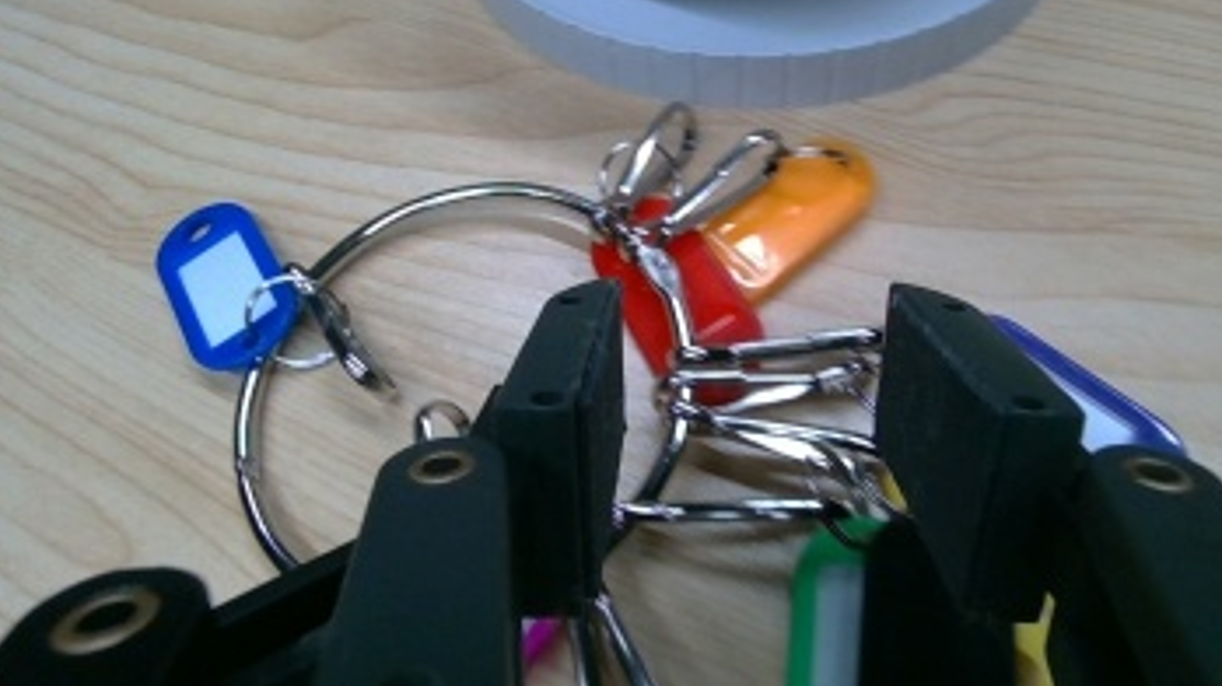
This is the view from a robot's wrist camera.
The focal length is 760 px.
Q: how far away is the blue tag @ <215, 257> from the camera in this shot
A: About 15.3 centimeters.
Q: how far away is the orange tag @ <768, 236> from the camera in this shot
A: About 15.0 centimeters.
Q: Let's figure out how wide the orange tag @ <768, 236> is.
A: Roughly 1.6 centimeters.
